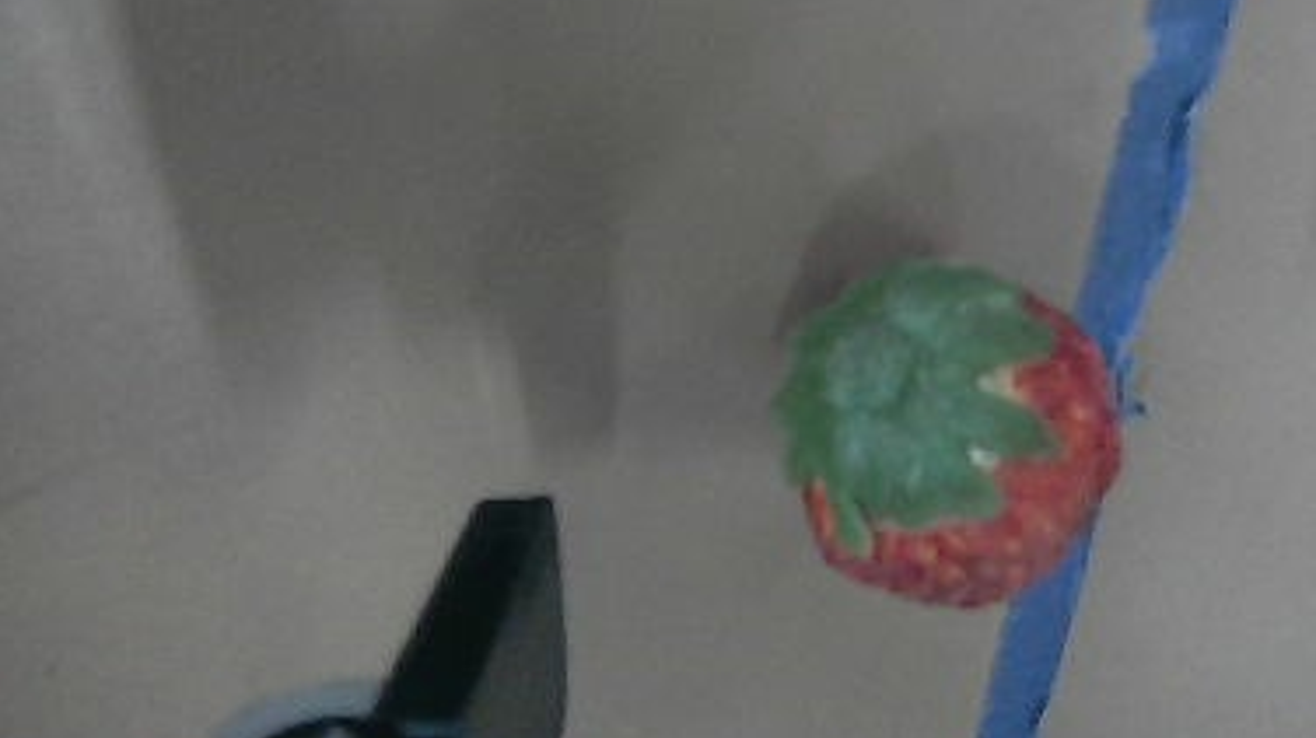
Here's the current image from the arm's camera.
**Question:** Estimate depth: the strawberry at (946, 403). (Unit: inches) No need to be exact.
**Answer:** 6 inches

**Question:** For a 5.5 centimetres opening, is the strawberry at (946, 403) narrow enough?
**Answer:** Yes

